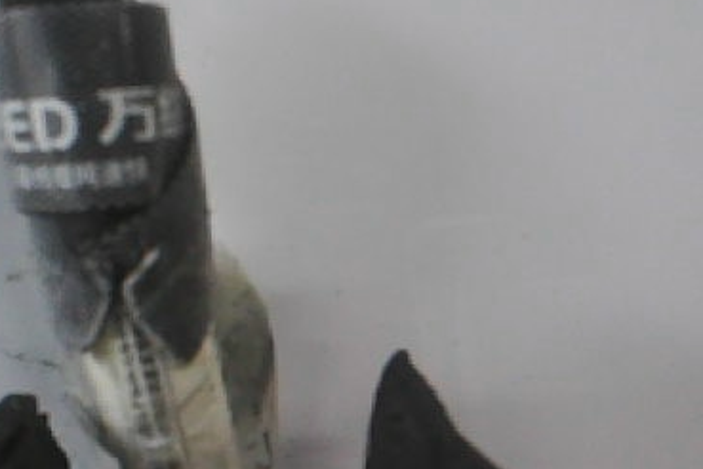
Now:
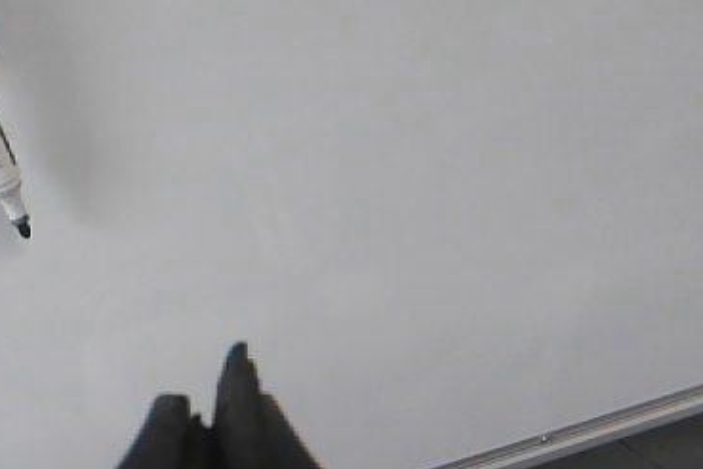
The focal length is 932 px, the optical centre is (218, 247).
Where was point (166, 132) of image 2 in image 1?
out of view
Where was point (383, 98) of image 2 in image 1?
out of view
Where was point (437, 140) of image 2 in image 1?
out of view
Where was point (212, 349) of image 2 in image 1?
out of view
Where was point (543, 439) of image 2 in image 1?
out of view
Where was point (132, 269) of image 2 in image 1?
out of view
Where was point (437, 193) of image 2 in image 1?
out of view
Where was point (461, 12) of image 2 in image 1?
out of view
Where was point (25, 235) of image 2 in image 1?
out of view
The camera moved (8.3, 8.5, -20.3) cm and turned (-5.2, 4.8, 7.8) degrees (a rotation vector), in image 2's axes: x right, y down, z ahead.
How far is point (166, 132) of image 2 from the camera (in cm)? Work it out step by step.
In image 1: out of view, so can't triangulate
Depth by eye: about 37.4 cm
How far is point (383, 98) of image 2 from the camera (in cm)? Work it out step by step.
In image 1: out of view, so can't triangulate
Depth by eye: about 39.4 cm
